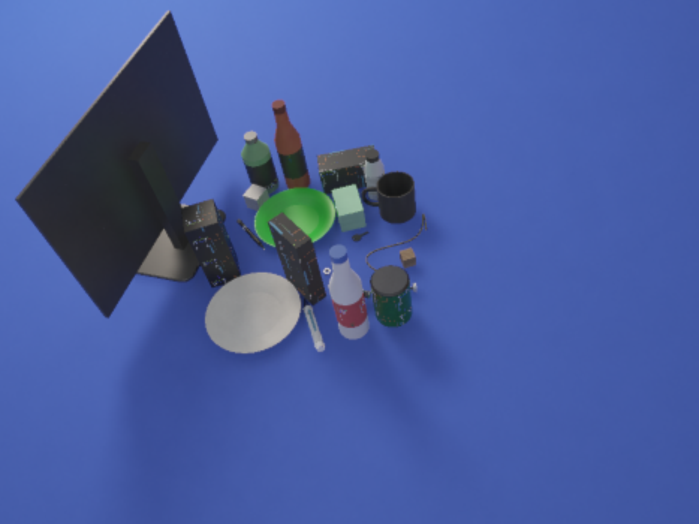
Input: What's the range from the camera to the plate at x=300, y=208 in m? Roughly is fine.
Output: 1.5
Input: how far away is the spot at pixel x=686, y=452 from the block at x=349, y=208
(Unit: m) Roughly is fine.
Output: 0.8
Input: How far back from the lens is the block at x=349, y=208 in m? Roughly is fine.
Output: 1.4
Input: what is distance between the plate at x=300, y=208 and the box at x=298, y=258
(Unit: m) Roughly is fine.
Output: 0.3
